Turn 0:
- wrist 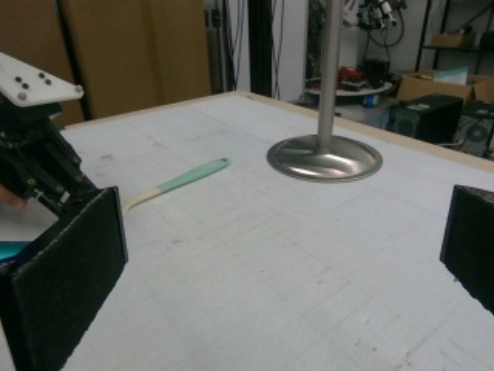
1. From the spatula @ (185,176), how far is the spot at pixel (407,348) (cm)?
about 28.7 cm
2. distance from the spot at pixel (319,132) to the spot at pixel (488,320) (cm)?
about 27.2 cm
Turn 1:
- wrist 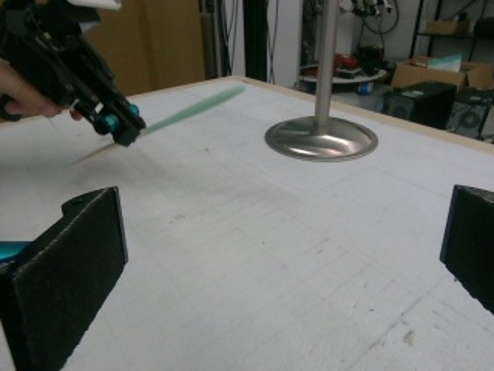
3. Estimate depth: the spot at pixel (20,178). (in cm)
about 38.1 cm
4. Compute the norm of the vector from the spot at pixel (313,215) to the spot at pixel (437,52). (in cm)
about 343.7 cm
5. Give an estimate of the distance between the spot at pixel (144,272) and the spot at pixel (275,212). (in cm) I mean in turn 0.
about 13.4 cm
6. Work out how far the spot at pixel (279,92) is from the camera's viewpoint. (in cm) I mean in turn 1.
about 66.0 cm
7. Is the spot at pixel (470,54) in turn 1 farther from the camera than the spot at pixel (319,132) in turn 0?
yep
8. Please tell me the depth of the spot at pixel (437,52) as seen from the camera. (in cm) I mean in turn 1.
about 303.0 cm
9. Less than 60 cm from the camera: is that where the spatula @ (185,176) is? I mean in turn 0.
yep
